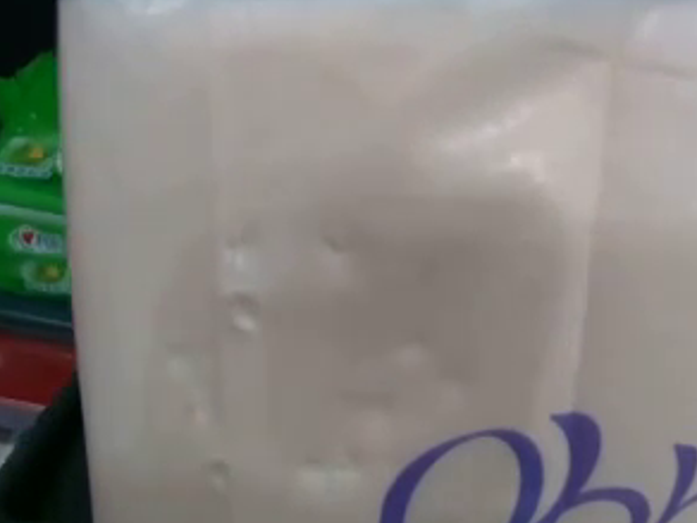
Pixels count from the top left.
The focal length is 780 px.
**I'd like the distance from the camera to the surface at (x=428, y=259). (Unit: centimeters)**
6.1 cm

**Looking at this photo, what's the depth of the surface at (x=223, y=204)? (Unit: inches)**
2.4 in

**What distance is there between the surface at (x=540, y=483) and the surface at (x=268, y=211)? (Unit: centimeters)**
3.3 cm

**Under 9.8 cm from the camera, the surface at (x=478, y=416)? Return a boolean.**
True

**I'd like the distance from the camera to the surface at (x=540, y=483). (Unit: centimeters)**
6.6 cm

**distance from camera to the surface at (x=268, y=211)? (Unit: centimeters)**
6.1 cm

